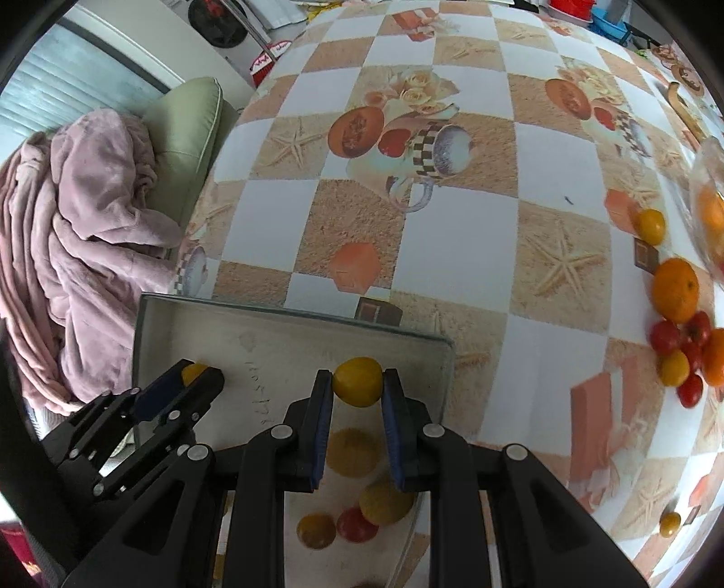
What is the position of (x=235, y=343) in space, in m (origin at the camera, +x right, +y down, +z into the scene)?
(-0.076, 0.022, 0.164)

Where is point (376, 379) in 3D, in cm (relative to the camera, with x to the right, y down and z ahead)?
(0.9, 2.9, 11.0)

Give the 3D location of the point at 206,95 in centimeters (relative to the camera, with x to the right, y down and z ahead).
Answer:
(-33.9, -48.7, 42.7)

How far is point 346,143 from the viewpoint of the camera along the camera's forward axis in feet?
0.555

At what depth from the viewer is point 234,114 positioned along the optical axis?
53.5cm

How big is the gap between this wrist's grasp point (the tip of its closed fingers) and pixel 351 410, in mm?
18

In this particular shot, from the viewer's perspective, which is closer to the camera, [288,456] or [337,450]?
[288,456]

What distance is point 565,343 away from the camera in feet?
0.363

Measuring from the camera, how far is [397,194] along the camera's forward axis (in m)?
0.152

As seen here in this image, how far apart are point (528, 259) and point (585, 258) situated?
3.7 centimetres

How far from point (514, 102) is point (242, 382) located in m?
0.267

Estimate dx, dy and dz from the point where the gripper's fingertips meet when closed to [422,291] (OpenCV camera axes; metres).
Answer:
(0.034, -0.045, 0.011)

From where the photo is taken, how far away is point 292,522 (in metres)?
0.137

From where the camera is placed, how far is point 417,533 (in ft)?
0.390

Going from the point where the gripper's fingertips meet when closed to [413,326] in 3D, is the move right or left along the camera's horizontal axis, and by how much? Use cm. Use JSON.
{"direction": "right", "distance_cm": 2.8}

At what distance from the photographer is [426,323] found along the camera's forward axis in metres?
0.137

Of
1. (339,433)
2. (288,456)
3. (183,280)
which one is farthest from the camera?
(183,280)

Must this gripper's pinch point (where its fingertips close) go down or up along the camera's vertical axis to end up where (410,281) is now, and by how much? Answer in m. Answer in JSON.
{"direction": "up", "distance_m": 0.051}

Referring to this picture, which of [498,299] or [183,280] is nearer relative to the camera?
[498,299]

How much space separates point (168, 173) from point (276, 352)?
1.794 feet

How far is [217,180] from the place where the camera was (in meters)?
0.199

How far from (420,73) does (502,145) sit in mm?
100

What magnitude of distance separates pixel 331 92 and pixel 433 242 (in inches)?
6.40

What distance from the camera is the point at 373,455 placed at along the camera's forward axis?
0.118 metres

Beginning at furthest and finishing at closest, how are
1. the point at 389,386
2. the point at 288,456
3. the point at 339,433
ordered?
the point at 339,433
the point at 389,386
the point at 288,456

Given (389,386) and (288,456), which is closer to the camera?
(288,456)

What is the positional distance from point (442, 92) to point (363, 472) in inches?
9.75
